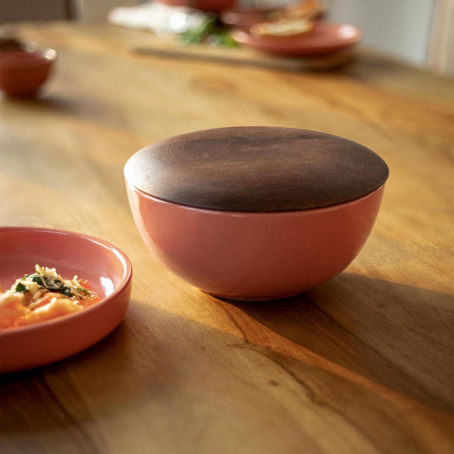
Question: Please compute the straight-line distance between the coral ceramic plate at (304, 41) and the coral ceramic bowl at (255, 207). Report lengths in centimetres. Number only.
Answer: 85

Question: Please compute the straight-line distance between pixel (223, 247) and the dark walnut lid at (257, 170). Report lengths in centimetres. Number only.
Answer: 5

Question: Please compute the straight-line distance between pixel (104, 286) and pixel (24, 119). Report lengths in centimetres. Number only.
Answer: 51

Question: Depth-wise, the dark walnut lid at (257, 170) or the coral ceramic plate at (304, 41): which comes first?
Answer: dark walnut lid

